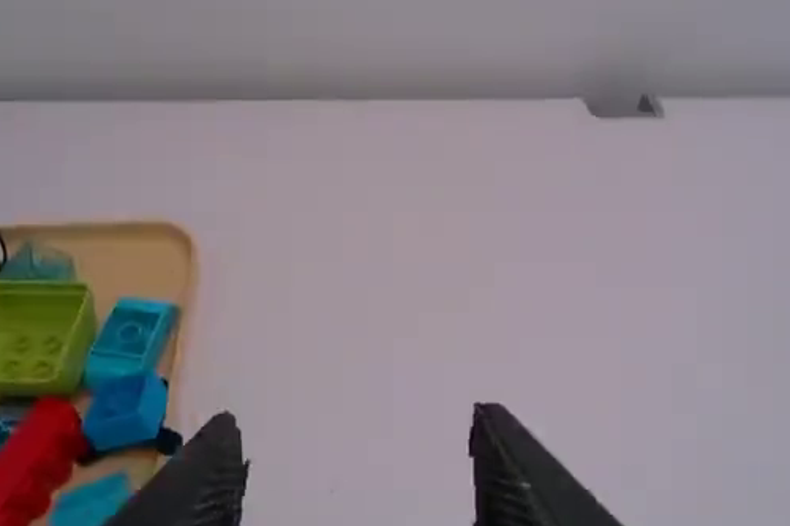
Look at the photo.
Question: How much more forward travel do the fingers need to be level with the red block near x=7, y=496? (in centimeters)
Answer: 12.1

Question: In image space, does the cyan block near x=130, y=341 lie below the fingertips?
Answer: no

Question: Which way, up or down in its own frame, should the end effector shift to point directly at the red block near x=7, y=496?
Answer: down

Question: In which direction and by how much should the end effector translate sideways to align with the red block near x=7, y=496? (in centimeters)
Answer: left by 15.8

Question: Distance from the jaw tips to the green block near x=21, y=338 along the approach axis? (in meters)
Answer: 0.203

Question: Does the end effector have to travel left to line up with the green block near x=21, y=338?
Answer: yes

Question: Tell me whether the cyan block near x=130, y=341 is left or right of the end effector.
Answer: left

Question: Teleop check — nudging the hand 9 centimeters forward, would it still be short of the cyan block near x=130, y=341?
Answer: yes

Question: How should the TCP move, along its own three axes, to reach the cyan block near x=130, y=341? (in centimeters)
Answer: left by 12.7, down by 14.1 and forward by 20.8

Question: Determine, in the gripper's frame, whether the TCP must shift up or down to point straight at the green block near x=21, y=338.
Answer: down

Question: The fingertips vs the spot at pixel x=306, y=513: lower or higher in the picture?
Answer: higher

